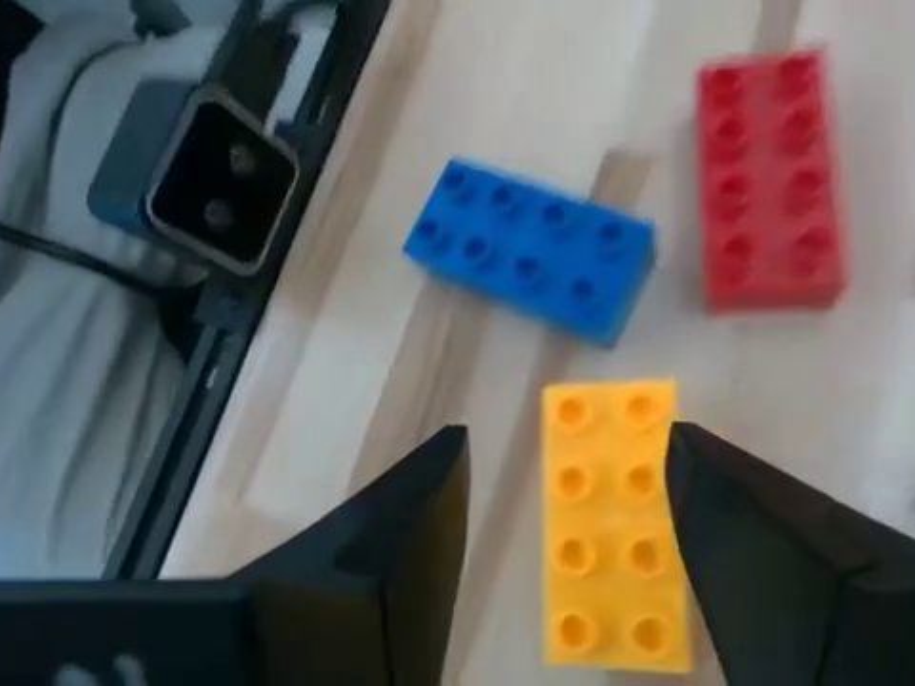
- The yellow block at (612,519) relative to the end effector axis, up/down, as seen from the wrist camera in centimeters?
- 2.9 centimetres down
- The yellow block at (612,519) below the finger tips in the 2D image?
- Yes
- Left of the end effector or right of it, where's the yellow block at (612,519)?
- Right
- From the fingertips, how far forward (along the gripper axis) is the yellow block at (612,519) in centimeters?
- Around 2.0 centimetres
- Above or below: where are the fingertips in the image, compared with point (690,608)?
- Above
